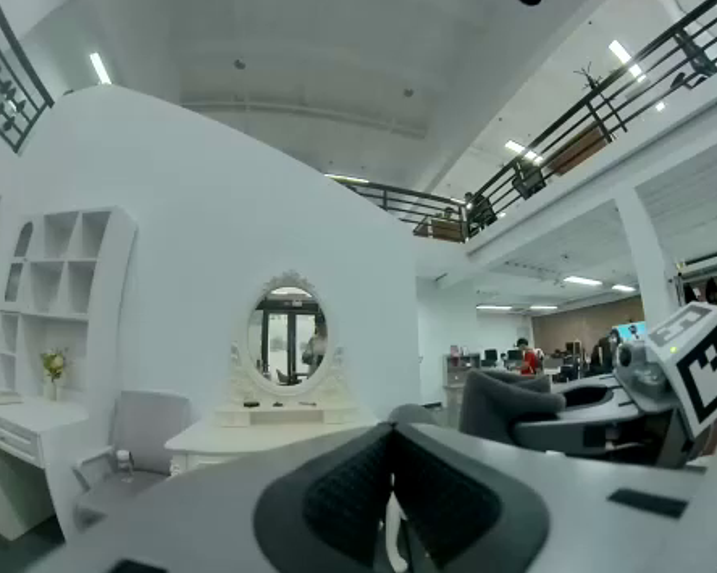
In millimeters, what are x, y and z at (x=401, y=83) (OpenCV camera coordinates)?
(637, -3517, 3482)

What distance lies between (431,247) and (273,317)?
107.61 inches

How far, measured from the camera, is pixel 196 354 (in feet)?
3.970

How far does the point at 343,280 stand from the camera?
1.495 m

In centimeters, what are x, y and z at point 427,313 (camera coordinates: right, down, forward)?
(125.7, 50.3, 431.6)

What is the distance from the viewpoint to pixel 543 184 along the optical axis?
2505mm

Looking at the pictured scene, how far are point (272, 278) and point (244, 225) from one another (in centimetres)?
39.9

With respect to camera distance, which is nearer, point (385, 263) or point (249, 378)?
point (249, 378)

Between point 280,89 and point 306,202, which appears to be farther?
point 280,89

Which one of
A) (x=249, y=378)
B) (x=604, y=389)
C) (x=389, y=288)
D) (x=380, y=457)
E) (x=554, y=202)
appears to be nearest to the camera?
(x=380, y=457)

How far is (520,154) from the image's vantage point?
2.744 metres

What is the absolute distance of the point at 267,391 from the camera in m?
1.227

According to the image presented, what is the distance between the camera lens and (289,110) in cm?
427.7

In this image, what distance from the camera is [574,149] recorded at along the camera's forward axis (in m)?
1.997

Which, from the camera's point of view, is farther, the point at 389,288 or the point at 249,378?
the point at 389,288

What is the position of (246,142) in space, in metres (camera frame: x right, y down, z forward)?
(-0.851, -1.071, 1.631)

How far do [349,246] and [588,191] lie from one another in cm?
240.1

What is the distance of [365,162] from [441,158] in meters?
1.699

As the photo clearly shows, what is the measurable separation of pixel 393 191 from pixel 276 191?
2.411 metres

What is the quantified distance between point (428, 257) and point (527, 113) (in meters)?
3.171

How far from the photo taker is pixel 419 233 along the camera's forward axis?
3709mm

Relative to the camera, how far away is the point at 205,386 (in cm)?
117.1

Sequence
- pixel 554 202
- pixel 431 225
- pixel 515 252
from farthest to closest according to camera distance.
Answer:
pixel 431 225, pixel 515 252, pixel 554 202
